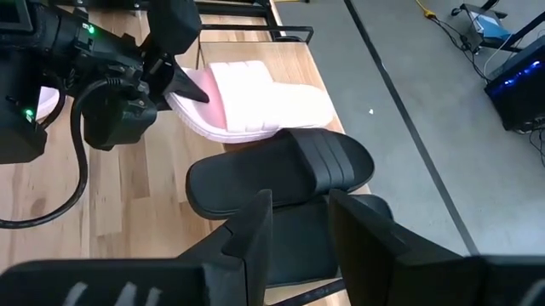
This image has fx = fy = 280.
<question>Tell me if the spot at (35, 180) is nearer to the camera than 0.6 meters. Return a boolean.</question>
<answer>true</answer>
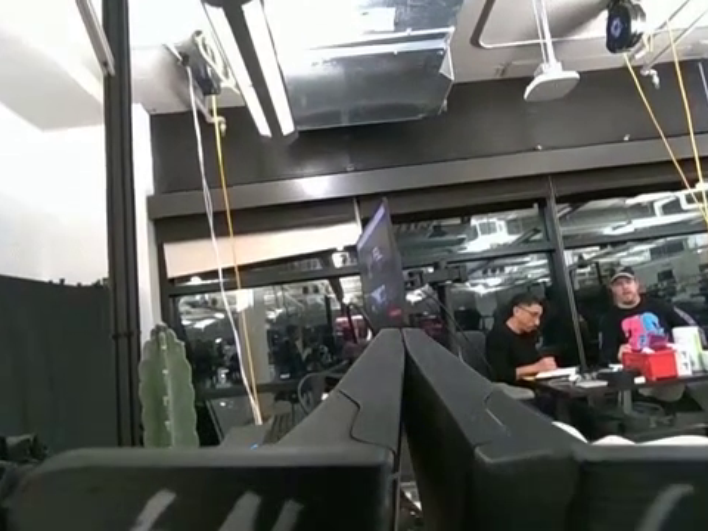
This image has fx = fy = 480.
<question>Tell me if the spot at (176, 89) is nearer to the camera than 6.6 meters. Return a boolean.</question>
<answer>true</answer>
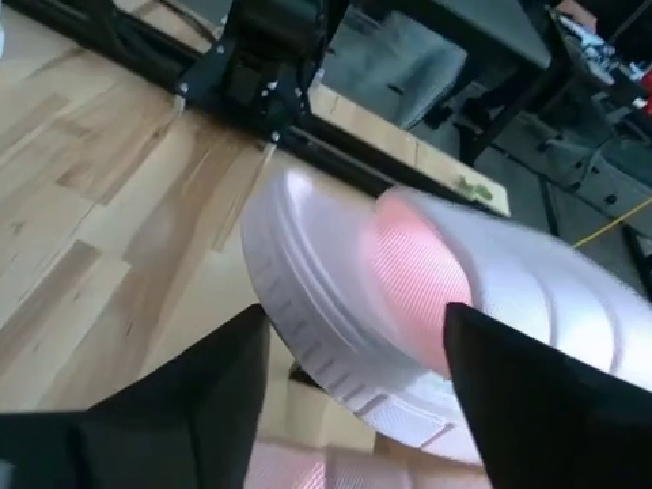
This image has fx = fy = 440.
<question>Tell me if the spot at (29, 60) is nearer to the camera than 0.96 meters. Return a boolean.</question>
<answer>true</answer>
